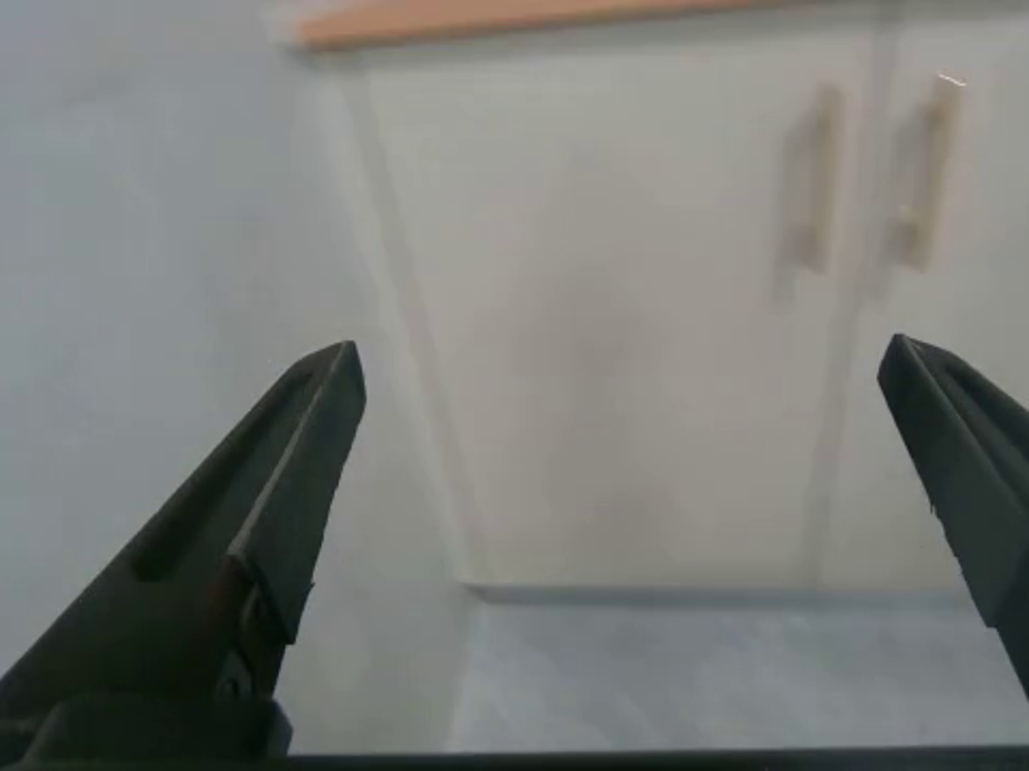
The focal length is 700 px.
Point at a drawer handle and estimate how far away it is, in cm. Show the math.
Pixel: (942, 110)
Opposite edges: (911, 258), (949, 77)
Apparent size = √((949 - 911)² + (258 - 77)²) = 185 px
Real size ≈ 14.1 cm
Distance = focal length · real size / apparent size = 700 · 14.1 / 185 = 53.4 cm
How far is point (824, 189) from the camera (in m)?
0.557
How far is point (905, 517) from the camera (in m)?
0.769
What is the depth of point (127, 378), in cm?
41.5
